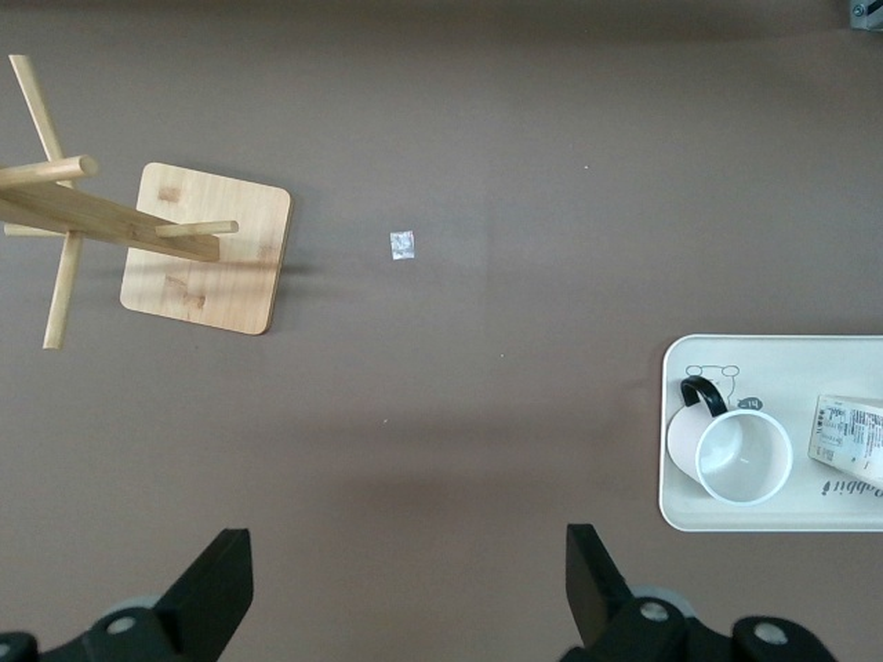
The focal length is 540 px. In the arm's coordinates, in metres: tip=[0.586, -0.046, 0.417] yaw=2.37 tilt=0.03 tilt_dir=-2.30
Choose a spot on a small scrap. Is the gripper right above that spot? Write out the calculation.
Small scrap: at (403, 244)
Going straight down, the gripper lands at: (437, 370)
Offset right in the image ≈ -0.035 m
Offset up in the image ≈ 0.138 m
Image right, in the arm's axes = (cos(yaw), sin(yaw)) = (cos(2.37), sin(2.37)) = (-0.717, 0.697)
Image up, in the arm's axes = (-sin(yaw), cos(yaw)) = (-0.697, -0.717)
Move = offset right × image right + offset up × image up = -0.035 × (-0.717, 0.697) + 0.138 × (-0.697, -0.717) = (-0.071, -0.123) m
Target = tip + move = (0.586, -0.046) + (-0.071, -0.123) = (0.515, -0.169) m
Distance to move = √((-0.071)² + (-0.123)²) = 0.142 m
Lined up (within 0.02 m)? 0.142 ≥ 0.02, so no
